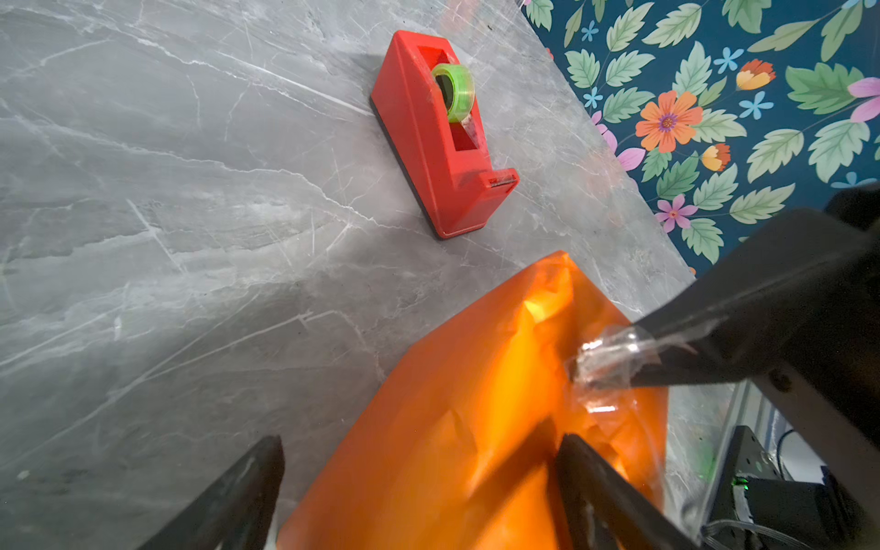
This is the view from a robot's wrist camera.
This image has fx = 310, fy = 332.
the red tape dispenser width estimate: 0.078 meters
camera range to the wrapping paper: 0.079 meters
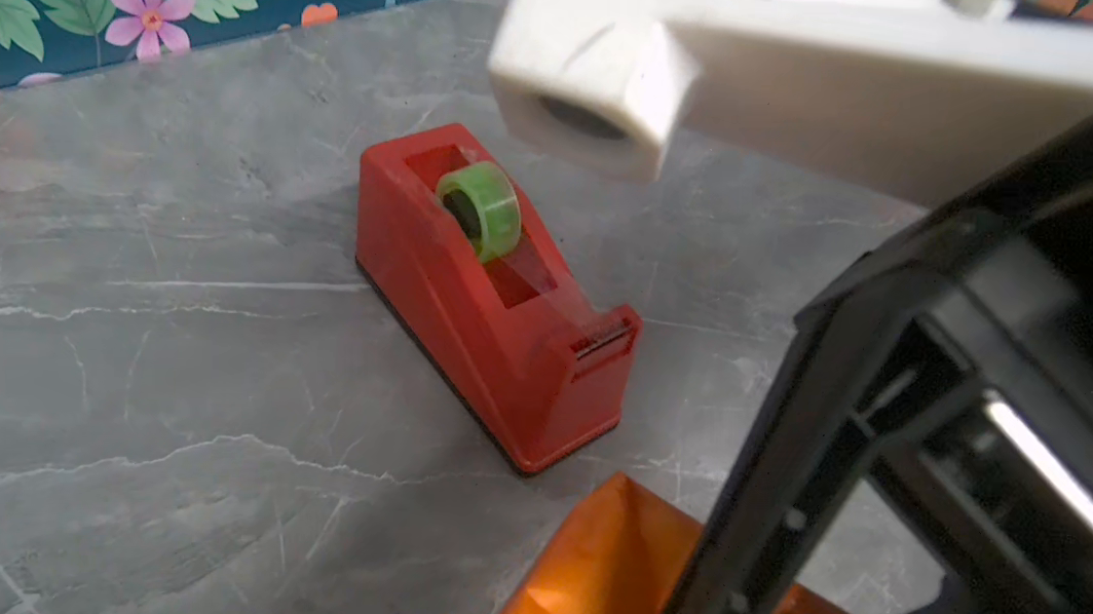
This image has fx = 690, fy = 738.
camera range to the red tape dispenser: 0.294 meters
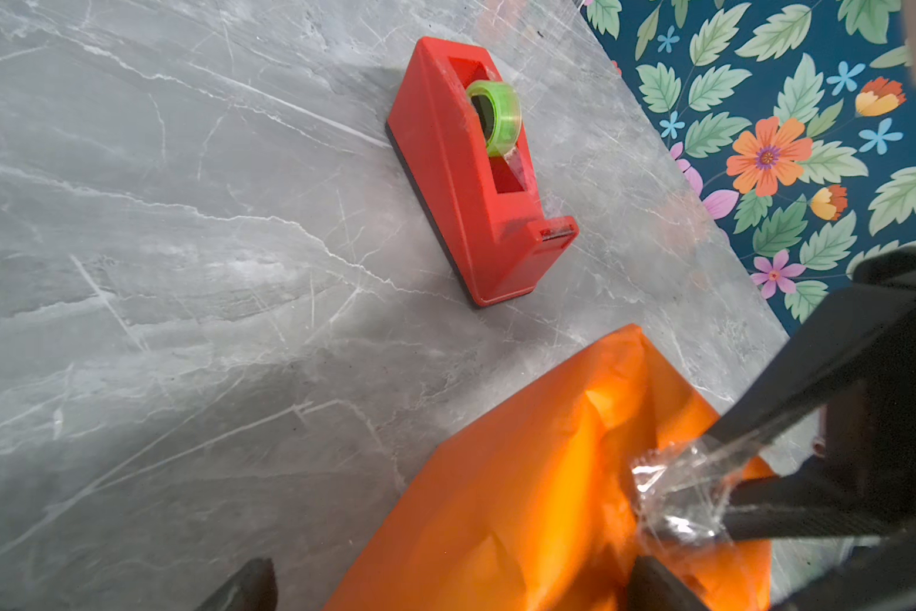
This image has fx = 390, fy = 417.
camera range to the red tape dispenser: 0.240 meters
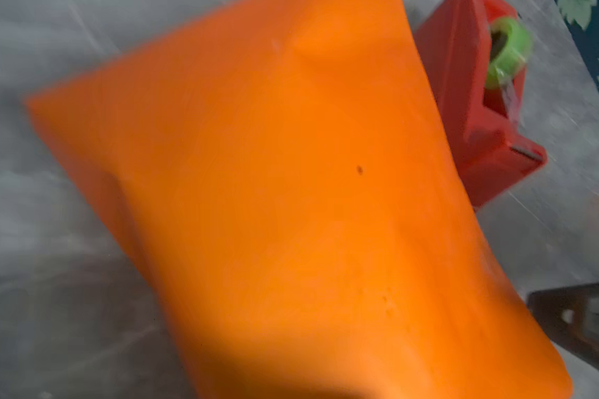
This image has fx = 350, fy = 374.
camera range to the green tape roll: 0.248 meters
